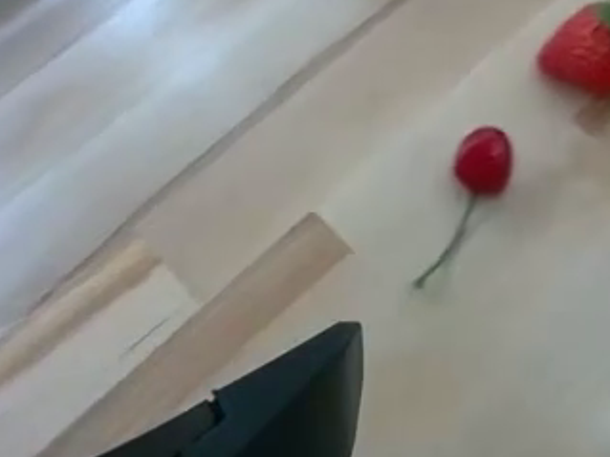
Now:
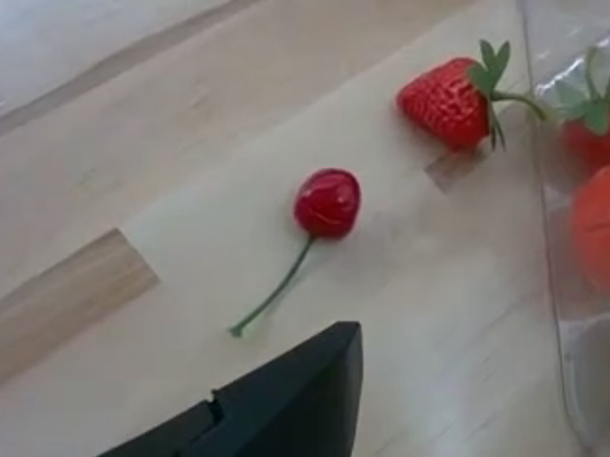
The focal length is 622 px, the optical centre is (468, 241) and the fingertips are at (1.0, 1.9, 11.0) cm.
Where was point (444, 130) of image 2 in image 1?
[583, 75]
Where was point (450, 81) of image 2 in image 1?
[581, 26]
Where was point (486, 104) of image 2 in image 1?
out of view
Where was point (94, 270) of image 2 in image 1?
[300, 247]
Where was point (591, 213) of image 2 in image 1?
out of view
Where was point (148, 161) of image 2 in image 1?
[331, 153]
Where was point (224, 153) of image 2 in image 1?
[393, 135]
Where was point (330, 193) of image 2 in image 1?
[482, 150]
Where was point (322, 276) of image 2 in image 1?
[489, 229]
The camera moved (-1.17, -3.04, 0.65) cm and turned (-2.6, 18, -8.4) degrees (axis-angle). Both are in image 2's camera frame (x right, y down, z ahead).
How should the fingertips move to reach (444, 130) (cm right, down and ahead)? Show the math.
Match in image 1: (583, 75)
Lens distortion: small
Corrected for the turn = (583, 75) rotated by (2.6, -18, 8.4) degrees = (412, 51)
Parallax in y = 51 - 130 = -79 px
Pixels from centre = 51 - 241 = -190 px
Depth = (focal length * move down - pixels from centre * move ahead) / parallax = (622 * (-3.04) - (-190) * 0.65) / (-79) = (-1890.88 - (-123.5)) / (-79) = -1767.38 / (-79) = 22.4 cm
Right of the camera = (x - centre x) * depth / focal length = (444 - 468) * 22.4 / 622 = -0.9 cm
Down from the camera = (y - centre y) * depth / focal length = (130 - 241) * 22.4 / 622 = -4.0 cm
From the fingertips = (right, down, depth) - fingertips = (-0.9, -4.0, 22.4) - (1.0, 1.9, 11.0) = (-1.9, -5.9, 11.4) cm
Between the fingers? no
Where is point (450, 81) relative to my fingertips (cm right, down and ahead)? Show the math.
Match in image 1: (581, 26)
Lens distortion: small
Corrected for the turn = (581, 26) rotated by (2.6, -18, 8.4) degrees = (417, 2)
Parallax in y = 2 - 81 = -79 px
Pixels from centre = 2 - 241 = -239 px
Depth = (focal length * move down - pixels from centre * move ahead) / parallax = (622 * (-3.04) - (-239) * 0.65) / (-79) = (-1890.88 - (-155.35)) / (-79) = -1735.53 / (-79) = 22.0 cm
Right of the camera = (x - centre x) * depth / focal length = (450 - 468) * 22.0 / 622 = -0.6 cm
Down from the camera = (y - centre y) * depth / focal length = (81 - 241) * 22.0 / 622 = -5.7 cm
From the fingertips = (right, down, depth) - fingertips = (-0.6, -5.7, 22.0) - (1.0, 1.9, 11.0) = (-1.6, -7.6, 11.0) cm
Between the fingers? no
